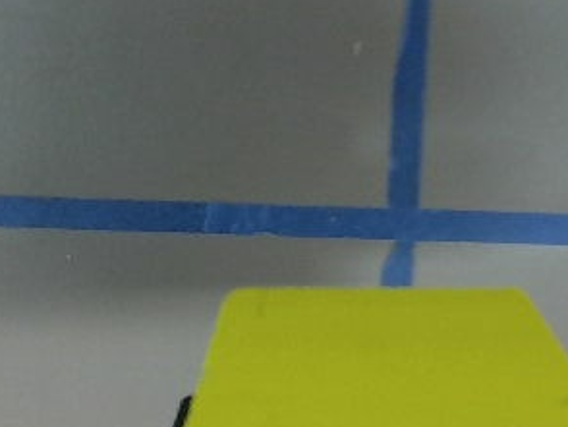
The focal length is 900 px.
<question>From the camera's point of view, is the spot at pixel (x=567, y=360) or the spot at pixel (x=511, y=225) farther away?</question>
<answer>spot at pixel (x=511, y=225)</answer>
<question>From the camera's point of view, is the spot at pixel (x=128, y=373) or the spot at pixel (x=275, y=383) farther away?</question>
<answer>spot at pixel (x=128, y=373)</answer>
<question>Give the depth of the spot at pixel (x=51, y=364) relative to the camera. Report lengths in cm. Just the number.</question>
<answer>29.4</answer>
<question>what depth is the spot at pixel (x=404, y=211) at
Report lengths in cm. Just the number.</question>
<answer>27.6</answer>
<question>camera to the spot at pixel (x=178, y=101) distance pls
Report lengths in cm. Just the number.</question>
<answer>26.9</answer>
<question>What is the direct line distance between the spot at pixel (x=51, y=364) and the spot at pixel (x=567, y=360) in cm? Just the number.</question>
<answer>19.7</answer>
